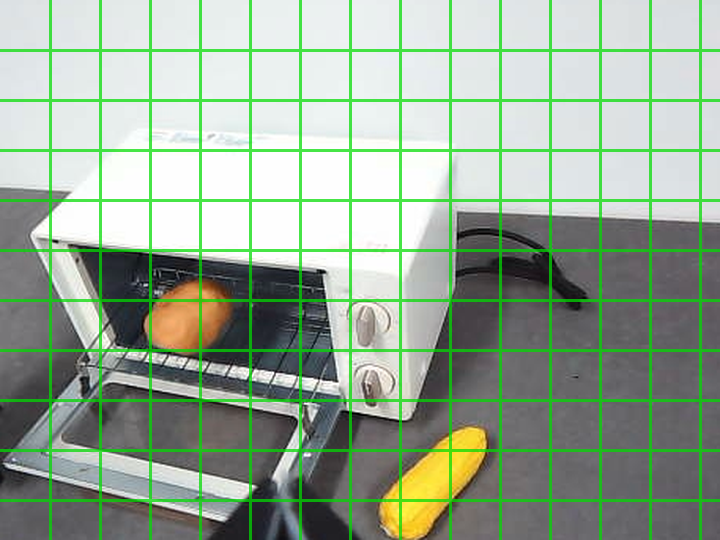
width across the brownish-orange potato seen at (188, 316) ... 3 inches.
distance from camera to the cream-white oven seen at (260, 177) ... 27 inches.
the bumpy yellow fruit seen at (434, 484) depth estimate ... 24 inches.
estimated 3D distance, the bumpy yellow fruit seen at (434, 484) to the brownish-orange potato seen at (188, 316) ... 11 inches.
